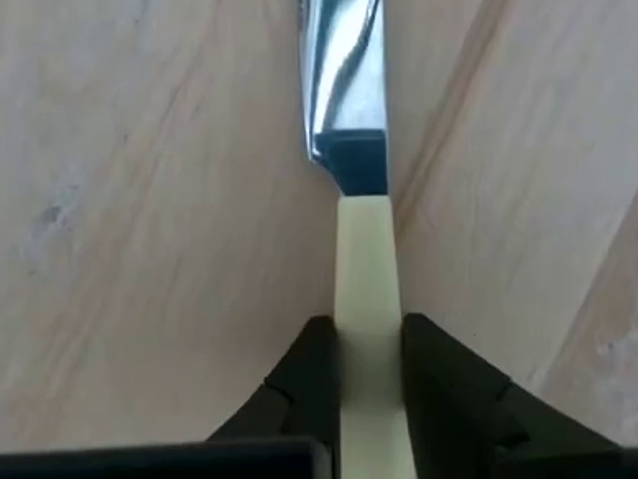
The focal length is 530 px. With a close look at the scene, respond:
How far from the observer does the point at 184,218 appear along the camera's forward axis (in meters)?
0.095

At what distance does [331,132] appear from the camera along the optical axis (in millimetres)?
90

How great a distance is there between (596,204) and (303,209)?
0.182ft

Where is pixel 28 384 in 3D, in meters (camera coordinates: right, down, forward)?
(-0.053, 0.027, 0.097)

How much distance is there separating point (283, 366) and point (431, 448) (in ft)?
0.087

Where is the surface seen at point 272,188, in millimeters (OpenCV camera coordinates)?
(-8, -9, 94)

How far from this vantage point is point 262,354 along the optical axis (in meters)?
0.099

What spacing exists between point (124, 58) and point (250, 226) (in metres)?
0.036

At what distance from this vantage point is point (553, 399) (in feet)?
0.343

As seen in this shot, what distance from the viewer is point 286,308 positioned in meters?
0.098

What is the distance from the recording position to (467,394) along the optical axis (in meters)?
0.071

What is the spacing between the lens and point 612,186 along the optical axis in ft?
0.327

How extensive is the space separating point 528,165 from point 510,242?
0.048 feet

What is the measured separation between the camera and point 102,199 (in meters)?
0.094
